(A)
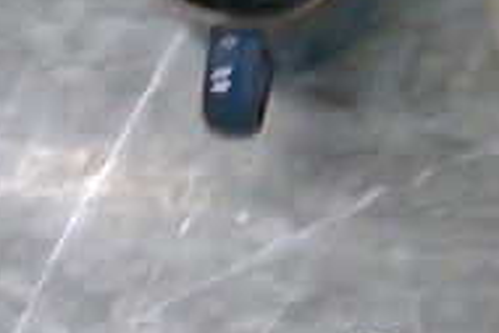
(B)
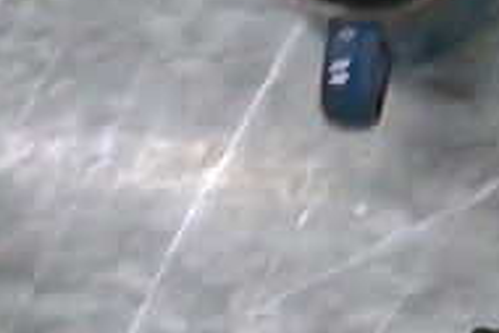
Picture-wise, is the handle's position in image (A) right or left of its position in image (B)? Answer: left
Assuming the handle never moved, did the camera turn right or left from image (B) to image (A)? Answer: right
